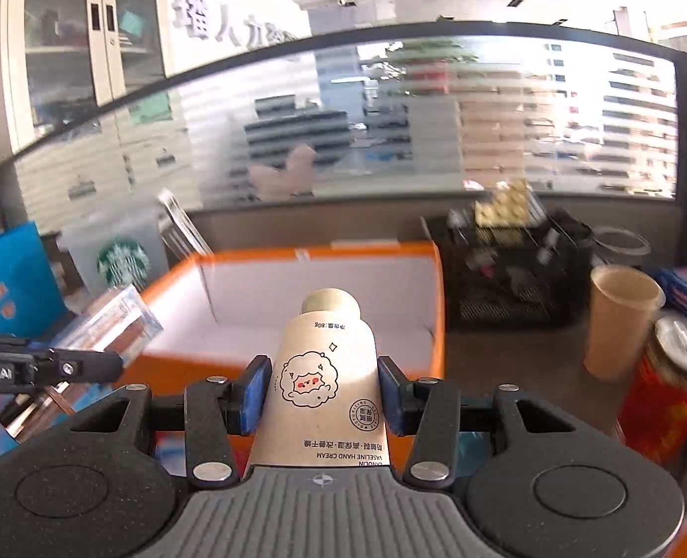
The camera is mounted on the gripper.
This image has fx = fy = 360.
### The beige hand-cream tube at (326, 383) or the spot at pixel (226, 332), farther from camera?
spot at pixel (226, 332)

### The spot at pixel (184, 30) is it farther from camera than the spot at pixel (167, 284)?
Yep

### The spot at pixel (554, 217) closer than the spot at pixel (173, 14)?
Yep

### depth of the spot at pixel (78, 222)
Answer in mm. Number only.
426

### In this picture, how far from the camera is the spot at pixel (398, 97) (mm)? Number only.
415

